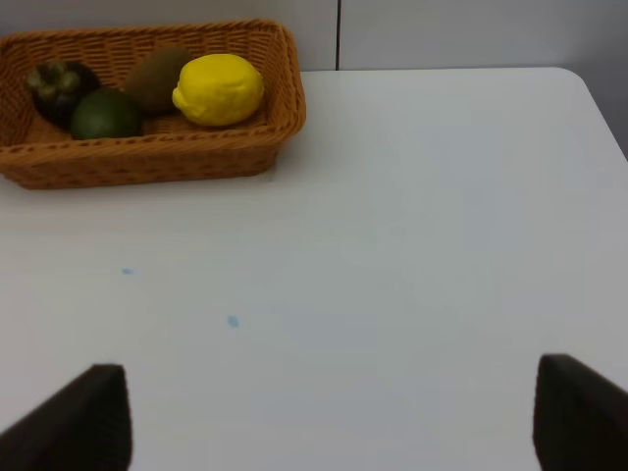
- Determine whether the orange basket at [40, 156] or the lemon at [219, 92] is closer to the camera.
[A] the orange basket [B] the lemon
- [A] the orange basket
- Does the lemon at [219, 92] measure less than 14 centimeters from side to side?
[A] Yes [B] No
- [A] Yes
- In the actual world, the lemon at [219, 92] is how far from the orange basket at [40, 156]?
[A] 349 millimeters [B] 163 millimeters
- [B] 163 millimeters
